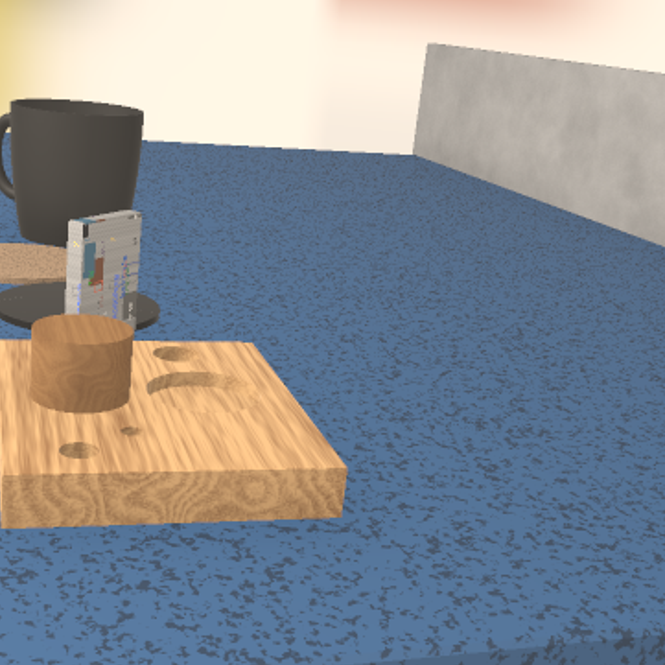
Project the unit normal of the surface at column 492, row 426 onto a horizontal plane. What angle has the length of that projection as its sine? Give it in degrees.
0
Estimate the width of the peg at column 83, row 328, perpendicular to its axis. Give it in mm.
40
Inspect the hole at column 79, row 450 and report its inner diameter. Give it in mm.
14
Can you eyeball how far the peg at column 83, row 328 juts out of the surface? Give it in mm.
28
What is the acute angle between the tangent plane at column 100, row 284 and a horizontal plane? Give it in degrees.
90
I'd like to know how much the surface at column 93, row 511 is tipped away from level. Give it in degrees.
90
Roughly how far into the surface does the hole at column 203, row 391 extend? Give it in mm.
7
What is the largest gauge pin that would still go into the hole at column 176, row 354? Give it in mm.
22
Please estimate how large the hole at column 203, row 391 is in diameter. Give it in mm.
48
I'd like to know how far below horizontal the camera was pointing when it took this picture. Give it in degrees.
17
